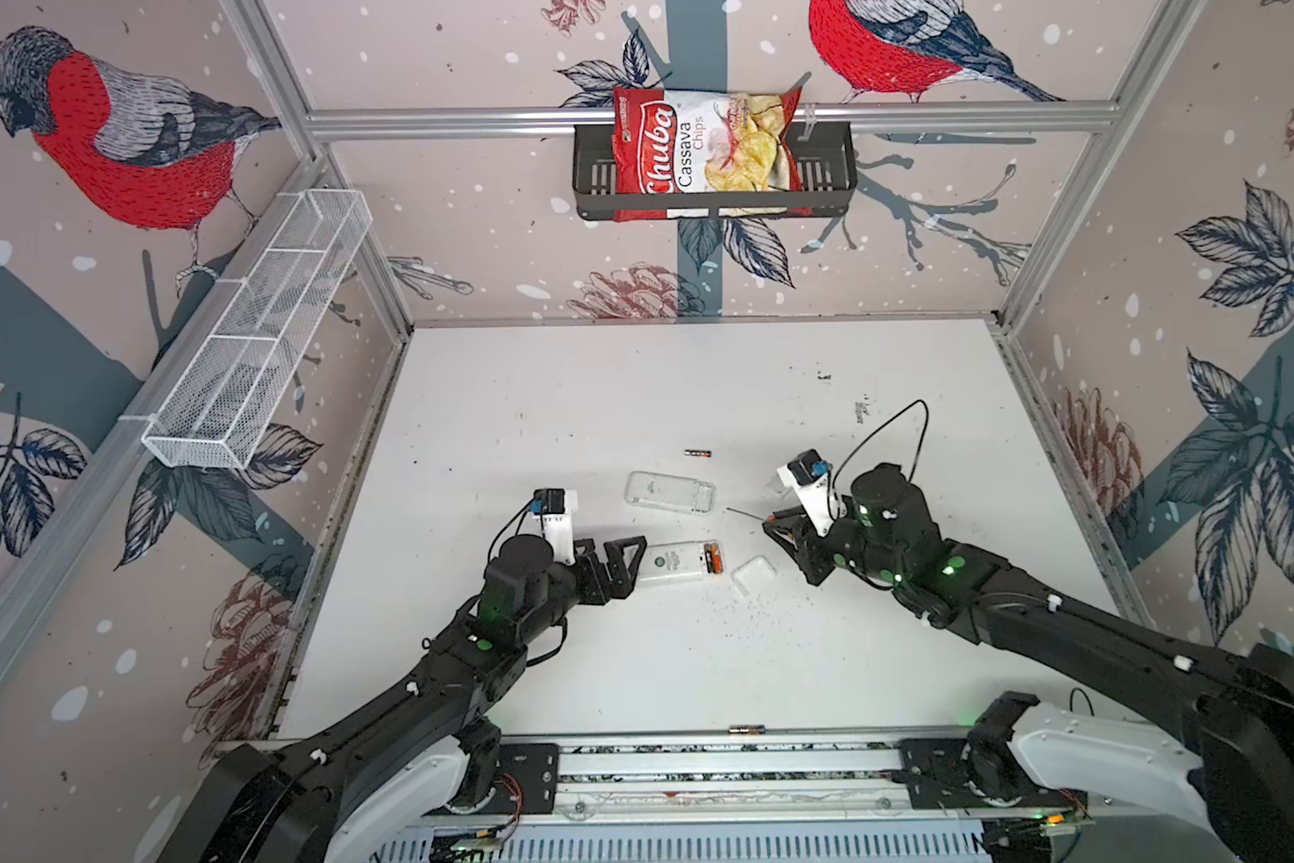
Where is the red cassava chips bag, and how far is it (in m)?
(665, 142), 0.883 m
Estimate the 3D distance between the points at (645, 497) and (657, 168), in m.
0.48
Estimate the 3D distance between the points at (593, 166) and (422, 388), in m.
0.51
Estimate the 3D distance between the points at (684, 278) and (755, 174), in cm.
35.2
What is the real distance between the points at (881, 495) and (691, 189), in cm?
49.4
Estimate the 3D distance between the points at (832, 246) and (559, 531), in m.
0.72
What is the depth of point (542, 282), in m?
1.22
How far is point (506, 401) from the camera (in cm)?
111.9
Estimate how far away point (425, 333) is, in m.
1.25
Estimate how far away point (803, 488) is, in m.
0.73
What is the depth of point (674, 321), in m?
1.25
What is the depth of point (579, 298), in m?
1.24
